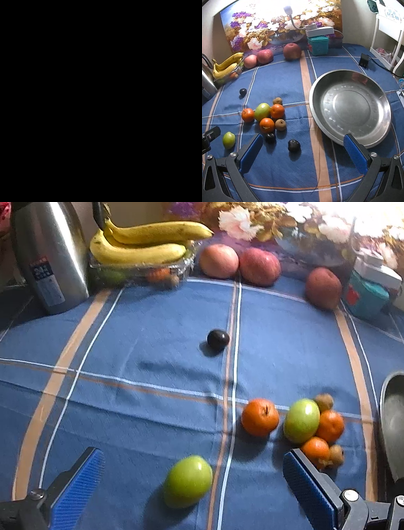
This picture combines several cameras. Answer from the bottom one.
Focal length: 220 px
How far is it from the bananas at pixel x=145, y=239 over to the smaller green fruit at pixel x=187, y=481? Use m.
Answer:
I'd say 0.369 meters.
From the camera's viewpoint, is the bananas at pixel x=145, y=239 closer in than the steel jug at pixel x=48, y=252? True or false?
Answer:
False
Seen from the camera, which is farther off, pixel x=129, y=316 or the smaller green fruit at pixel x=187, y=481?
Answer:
Farther: pixel x=129, y=316
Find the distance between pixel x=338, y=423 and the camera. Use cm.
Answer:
Roughly 20.1 centimeters.
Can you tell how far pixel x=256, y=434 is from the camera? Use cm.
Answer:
Maybe 20.6 centimeters.
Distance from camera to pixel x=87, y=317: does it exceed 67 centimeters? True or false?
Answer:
False
